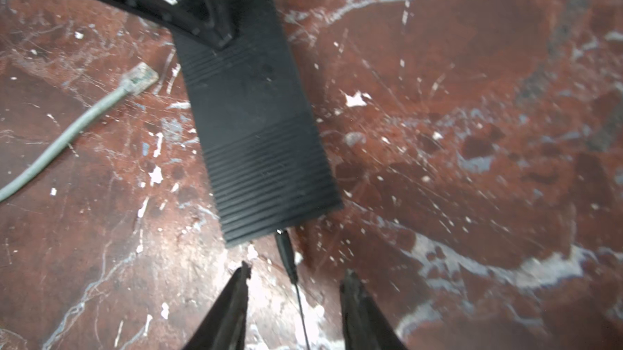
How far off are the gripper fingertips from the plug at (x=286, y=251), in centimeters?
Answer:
4.6 centimeters.
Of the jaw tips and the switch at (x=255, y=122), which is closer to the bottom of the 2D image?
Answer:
The jaw tips.
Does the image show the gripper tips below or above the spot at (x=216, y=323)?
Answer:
Above.
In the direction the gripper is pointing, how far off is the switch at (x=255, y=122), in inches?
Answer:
2.3 inches.
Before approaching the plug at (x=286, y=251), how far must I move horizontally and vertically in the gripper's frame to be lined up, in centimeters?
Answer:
Left: 0.1 centimeters / down: 2.8 centimeters.
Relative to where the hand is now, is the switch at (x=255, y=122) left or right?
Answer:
Left.
